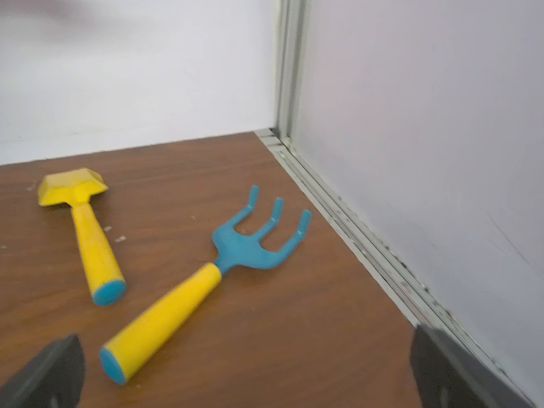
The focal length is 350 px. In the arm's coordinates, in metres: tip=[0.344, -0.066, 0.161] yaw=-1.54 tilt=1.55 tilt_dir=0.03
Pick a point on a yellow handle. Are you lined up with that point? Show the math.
Yellow handle: at (207, 290)
Going straight down, the gripper lands: below the picture
Offset right in the picture ≈ -0.026 m
Offset up in the picture ≈ 0.148 m
Picture right, in the arm's axes = (cos(yaw), sin(yaw)) = (cos(-1.54), sin(-1.54)) = (0.031, -1.000)
Picture up, in the arm's axes = (-sin(yaw), cos(yaw)) = (1.000, 0.031)
Move = offset right · picture right + offset up · picture up = -0.026 · (0.031, -1.000) + 0.148 · (1.000, 0.031) = (0.147, 0.031) m
New position = tip + move = (0.344, -0.066) + (0.147, 0.031) = (0.491, -0.035) m
Distance to move = √(0.147² + 0.031²) = 0.150 m
Lined up (within 0.02 m)? 0.150 ≥ 0.02, so no
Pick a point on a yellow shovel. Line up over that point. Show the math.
Yellow shovel: at (83, 231)
Going straight down, the gripper lands: below the picture
Offset right in the picture ≈ -0.148 m
Offset up in the picture ≈ 0.200 m
Picture right, in the arm's axes = (cos(yaw), sin(yaw)) = (cos(-1.54), sin(-1.54)) = (0.031, -1.000)
Picture up, in the arm's axes = (-sin(yaw), cos(yaw)) = (1.000, 0.031)
Move = offset right · picture right + offset up · picture up = -0.148 · (0.031, -1.000) + 0.200 · (1.000, 0.031) = (0.195, 0.154) m
New position = tip + move = (0.344, -0.066) + (0.195, 0.154) = (0.539, 0.088) m
Distance to move = √(0.195² + 0.154²) = 0.248 m
Already lined up (within 0.02 m)? 0.248 ≥ 0.02, so no
